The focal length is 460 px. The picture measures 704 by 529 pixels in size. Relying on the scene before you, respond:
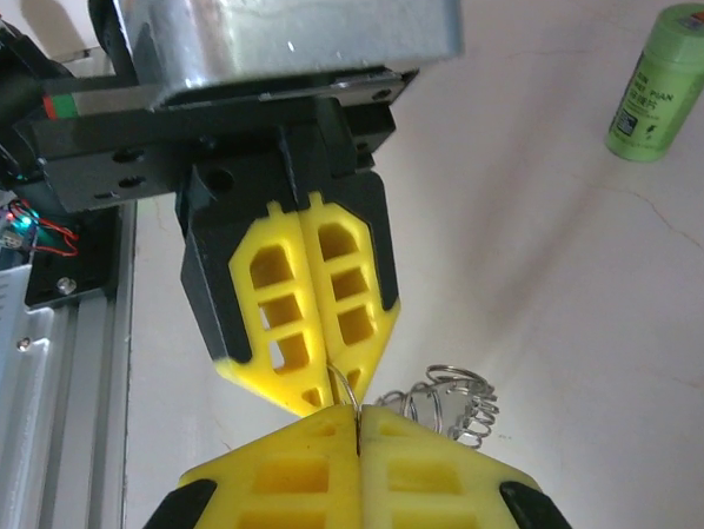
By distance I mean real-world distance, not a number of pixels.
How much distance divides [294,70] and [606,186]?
15.30 inches

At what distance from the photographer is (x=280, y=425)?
11.33 inches

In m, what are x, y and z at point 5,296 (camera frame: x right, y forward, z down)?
(-0.282, 0.372, 0.026)

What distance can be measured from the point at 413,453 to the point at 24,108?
0.36 meters

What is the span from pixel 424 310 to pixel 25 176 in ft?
0.98

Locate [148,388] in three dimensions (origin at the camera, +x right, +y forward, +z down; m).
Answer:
(-0.138, 0.313, 0.084)

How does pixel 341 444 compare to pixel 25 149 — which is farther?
pixel 25 149

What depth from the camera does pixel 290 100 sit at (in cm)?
11.5

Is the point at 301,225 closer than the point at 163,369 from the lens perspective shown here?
Yes

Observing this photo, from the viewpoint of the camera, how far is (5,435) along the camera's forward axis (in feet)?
0.99

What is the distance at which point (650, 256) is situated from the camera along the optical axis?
1.091ft

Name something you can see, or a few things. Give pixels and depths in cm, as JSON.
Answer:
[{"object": "green cylinder", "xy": [663, 81], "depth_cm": 33.1}]

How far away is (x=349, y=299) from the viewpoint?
0.13 meters

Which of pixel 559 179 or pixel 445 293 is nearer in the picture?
pixel 445 293

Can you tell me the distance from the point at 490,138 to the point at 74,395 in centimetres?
39.4

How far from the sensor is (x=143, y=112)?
0.326 feet

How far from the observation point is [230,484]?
0.06 metres

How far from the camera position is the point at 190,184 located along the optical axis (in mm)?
116
